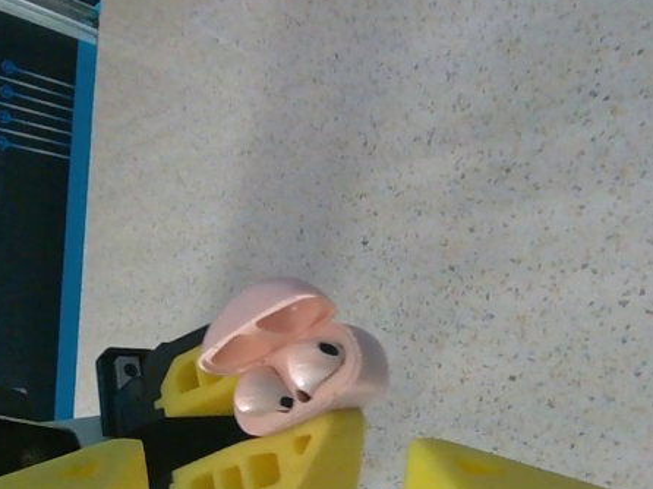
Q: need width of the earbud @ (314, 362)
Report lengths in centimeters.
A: 1.3 centimeters
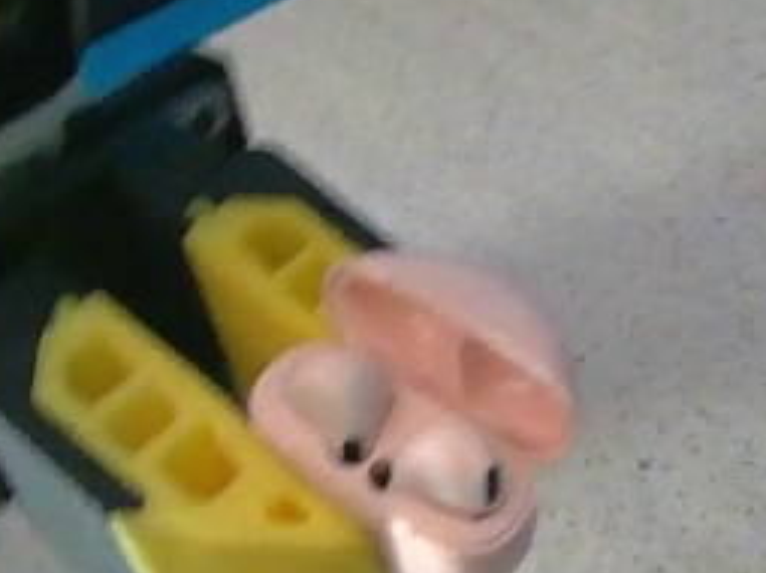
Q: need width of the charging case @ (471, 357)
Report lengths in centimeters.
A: 5.0 centimeters
